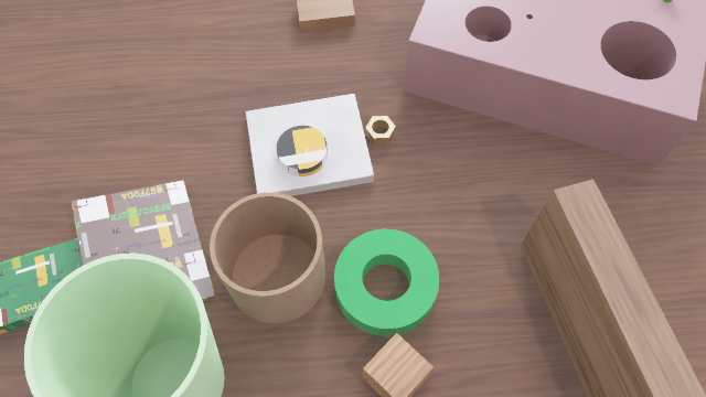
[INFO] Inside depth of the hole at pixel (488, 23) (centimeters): 3.1
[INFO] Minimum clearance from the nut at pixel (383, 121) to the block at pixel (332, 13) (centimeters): 9.8
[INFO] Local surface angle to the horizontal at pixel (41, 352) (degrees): 83
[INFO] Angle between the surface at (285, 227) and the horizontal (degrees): 89
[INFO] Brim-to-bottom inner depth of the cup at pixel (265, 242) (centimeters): 5.8
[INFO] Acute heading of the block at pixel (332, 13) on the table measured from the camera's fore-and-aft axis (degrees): 83
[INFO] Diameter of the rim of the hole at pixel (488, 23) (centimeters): 3.3
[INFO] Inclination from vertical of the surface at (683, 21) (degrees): 90
